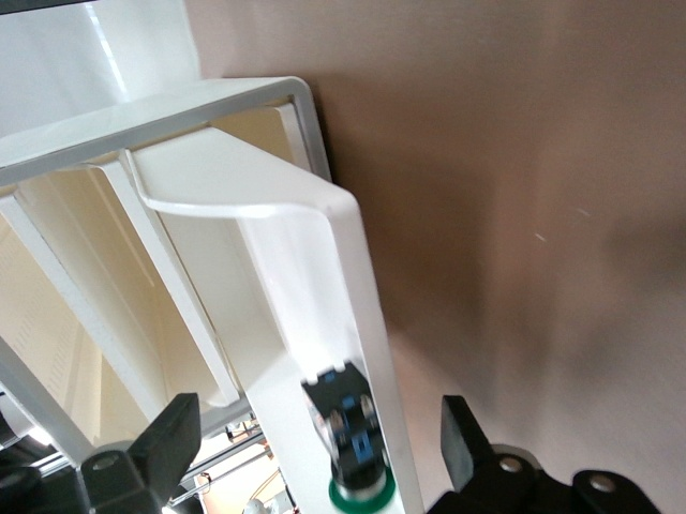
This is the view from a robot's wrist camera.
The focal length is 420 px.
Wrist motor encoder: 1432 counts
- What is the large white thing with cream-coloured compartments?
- An open drawer or bin
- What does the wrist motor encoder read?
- The wrist motor encoder reads 1432 counts.
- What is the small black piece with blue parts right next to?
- A green round piece
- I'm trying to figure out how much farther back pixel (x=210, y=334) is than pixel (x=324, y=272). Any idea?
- 18.8 centimetres
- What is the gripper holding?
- The gripper isn't holding anything.
